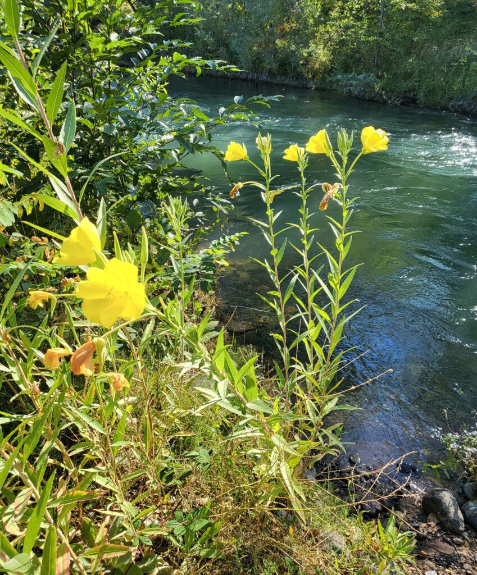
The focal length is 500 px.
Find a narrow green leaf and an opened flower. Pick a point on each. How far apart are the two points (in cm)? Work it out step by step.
Narrow green leaf: at (37, 517), depth ~ 53.5 cm
Opened flower: at (112, 293), depth ~ 52.9 cm
Difference across the image ~ 25.3 cm
Depth difference = 53.5 - 52.9 = 0.6 cm
Total distance = sqrt(difference across the image**2 + depth difference**2) = sqrt(25.3**2 + 0.6**2) = 25.3 cm
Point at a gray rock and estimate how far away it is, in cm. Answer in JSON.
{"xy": [444, 509], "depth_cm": 135.3}
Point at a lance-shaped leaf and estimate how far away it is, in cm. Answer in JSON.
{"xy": [55, 95], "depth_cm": 61.5}
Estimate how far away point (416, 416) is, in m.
1.830
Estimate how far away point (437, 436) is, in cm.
172.3
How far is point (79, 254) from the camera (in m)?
0.559
